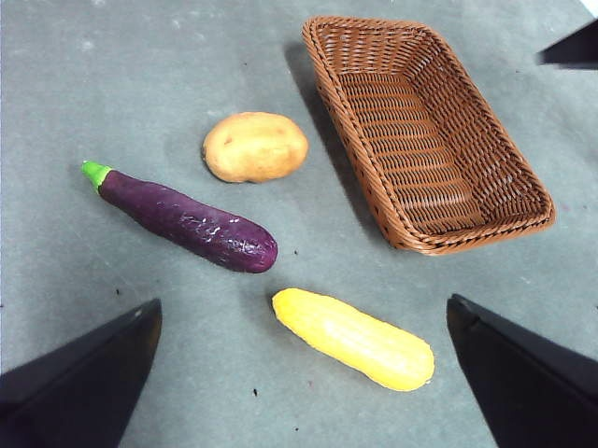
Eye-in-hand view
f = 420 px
Is the camera more than 38 cm away from the surface at x=534, y=164?
Yes
Is the camera closer to the eggplant at x=182, y=218 than to the surface at x=517, y=426?
No
Give me the depth of the surface at x=418, y=178. Measure in centimeters. Just the number.
46.9
For the surface at x=33, y=297 and the surface at x=172, y=167, whose distance to the camera is larger?
surface at x=172, y=167
Not the pixel distance, the real one: how far is the eggplant at x=182, y=218 from the surface at x=443, y=368? Measure in centimeters. Just the number.
25.4
Estimate depth: the surface at x=241, y=318. Measure in centimeters. Just the number.
33.7
Along the viewing direction, how far away is the surface at x=443, y=368? Measure in centimeters. Just the number.
37.1
Report the point-to-point distance between the surface at x=172, y=167 and the surface at x=418, y=178. Measure in centimeters. Just the number.
25.9
